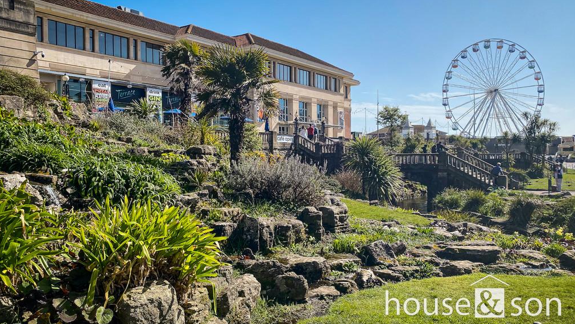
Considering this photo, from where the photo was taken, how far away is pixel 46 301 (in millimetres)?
4020

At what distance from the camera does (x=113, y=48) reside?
32109 mm

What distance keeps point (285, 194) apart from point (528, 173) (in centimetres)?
3331

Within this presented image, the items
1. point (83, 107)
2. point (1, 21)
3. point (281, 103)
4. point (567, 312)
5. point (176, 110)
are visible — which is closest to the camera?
point (567, 312)

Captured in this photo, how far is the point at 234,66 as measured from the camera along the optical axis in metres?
13.7

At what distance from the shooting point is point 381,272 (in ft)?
26.9

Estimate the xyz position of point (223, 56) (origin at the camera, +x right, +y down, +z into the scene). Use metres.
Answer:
(-2.18, -3.61, 13.87)

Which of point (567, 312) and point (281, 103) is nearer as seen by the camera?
point (567, 312)

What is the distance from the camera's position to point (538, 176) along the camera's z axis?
36.5m

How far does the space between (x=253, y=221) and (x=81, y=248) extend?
191 inches

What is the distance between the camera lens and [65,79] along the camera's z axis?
21792mm

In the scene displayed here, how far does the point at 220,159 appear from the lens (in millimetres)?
13486

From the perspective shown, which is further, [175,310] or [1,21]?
[1,21]

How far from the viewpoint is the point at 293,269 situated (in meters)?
7.76

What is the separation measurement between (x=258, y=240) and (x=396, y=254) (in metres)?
3.55

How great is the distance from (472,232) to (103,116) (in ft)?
48.0

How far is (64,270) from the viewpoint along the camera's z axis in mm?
4391

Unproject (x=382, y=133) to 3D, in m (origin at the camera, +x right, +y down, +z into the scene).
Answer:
(16.91, -5.07, 72.30)

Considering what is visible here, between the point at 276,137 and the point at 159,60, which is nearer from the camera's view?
the point at 276,137

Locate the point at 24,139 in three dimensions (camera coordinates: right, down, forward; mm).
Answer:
(-5569, -481, 8590)

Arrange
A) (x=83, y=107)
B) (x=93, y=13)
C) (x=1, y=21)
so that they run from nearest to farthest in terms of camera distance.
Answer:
(x=1, y=21), (x=83, y=107), (x=93, y=13)

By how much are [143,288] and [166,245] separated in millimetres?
496

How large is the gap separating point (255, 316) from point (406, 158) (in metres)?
24.5
